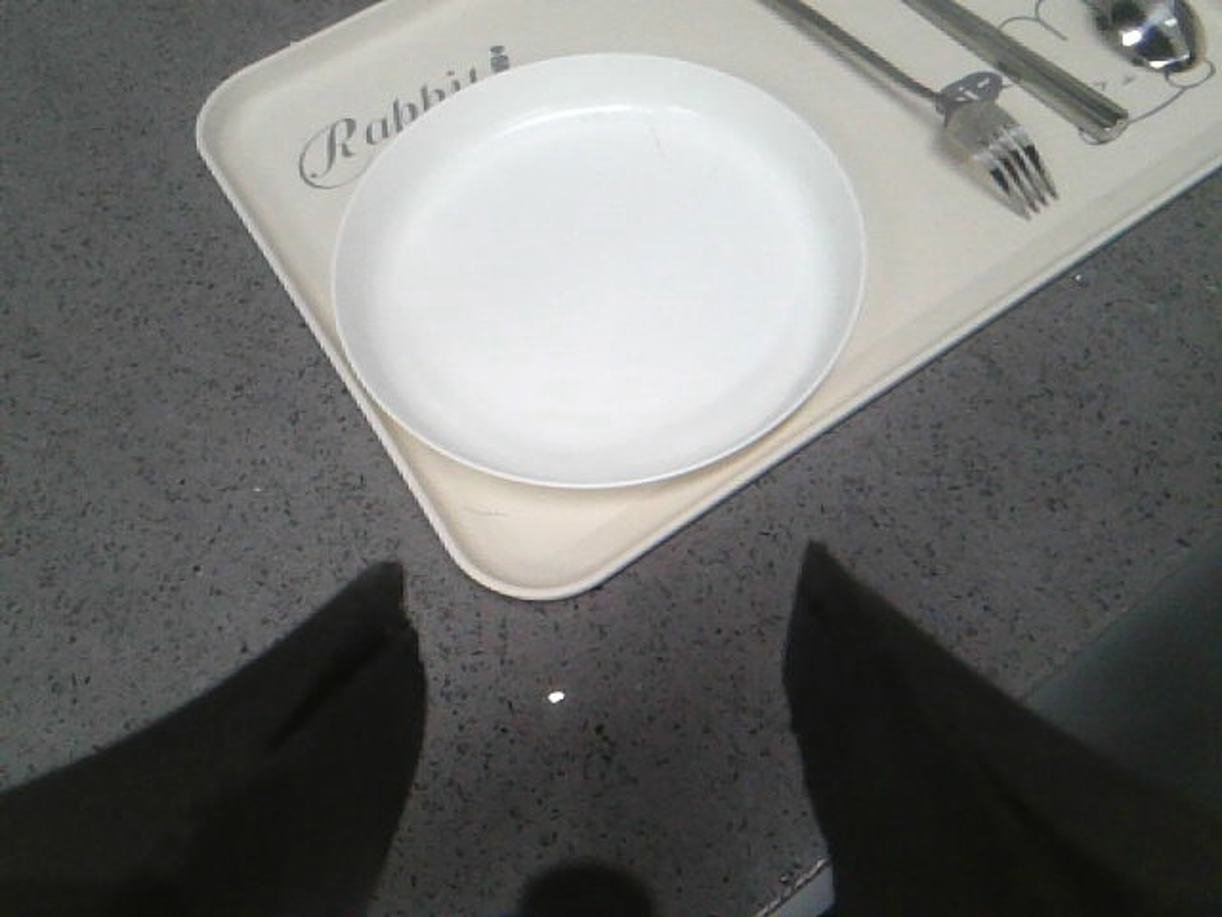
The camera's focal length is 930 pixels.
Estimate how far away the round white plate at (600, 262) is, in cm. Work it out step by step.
Actual size ≈ 18.0 cm
Edges: (335, 270), (863, 270)
Size in the image = 863 - 335 = 528 px
Depth = focal length · actual size / size in the image = 930 · 18.0 / 528 = 31.7 cm
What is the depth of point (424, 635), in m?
0.283
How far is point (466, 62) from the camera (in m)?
0.394
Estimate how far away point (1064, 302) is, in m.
0.319
